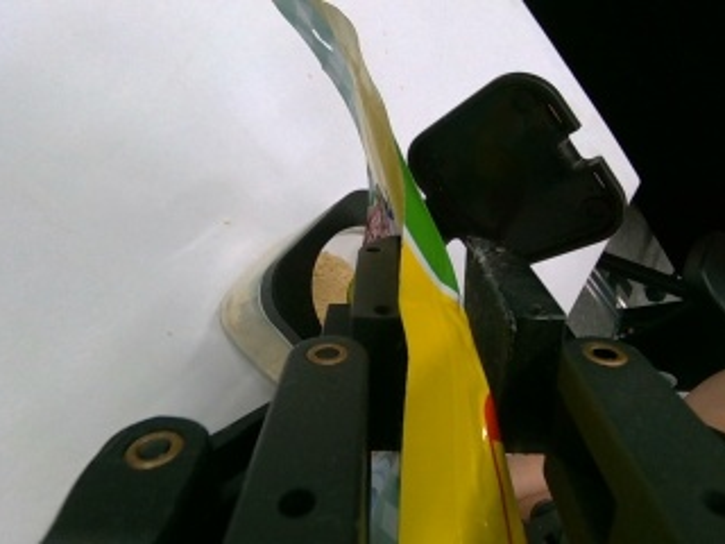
**What is the distance between the camera and the spot at (171, 114)?**
Approx. 26.1 centimetres.

**Please give distance of the spot at (431, 55) from the spot at (107, 270).**
Approx. 26.8 centimetres.

**How far back from the lens is the spot at (431, 55)?**
Approx. 36.4 centimetres.

**Tell me the distance from the viewpoint to the spot at (107, 270).**
Approx. 23.3 centimetres.

**Would the spot at (644, 300) be more than 220 centimetres from the camera in this shot? Return a boolean.**
False

**Which object lies further away from the lens, the spot at (21, 125) or the spot at (533, 313)?**
The spot at (21, 125).

**Let me know the depth of the spot at (50, 141).**
Approx. 23.1 centimetres.

**what is distance between the spot at (50, 141) and the spot at (21, 125)**
Approx. 1.3 centimetres.

